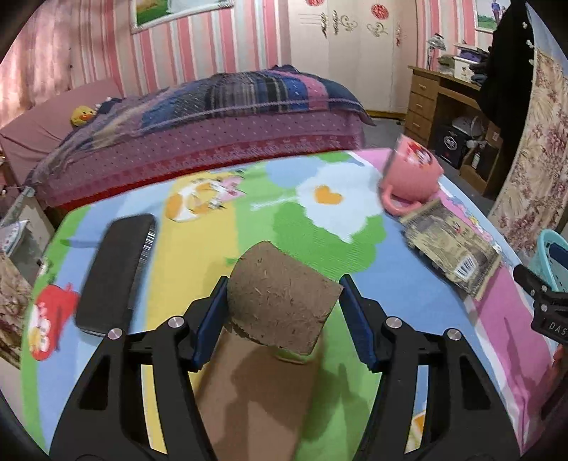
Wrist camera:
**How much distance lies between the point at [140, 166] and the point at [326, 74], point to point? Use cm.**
197.9 cm

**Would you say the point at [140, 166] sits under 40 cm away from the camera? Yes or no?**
no

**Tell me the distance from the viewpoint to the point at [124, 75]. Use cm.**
172.2 cm

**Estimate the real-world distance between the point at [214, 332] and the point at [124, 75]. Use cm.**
332.1 cm

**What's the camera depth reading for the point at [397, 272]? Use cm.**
18.3 cm

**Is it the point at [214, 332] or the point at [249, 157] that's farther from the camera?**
the point at [249, 157]

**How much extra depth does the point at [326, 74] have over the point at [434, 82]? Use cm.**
63.0 cm

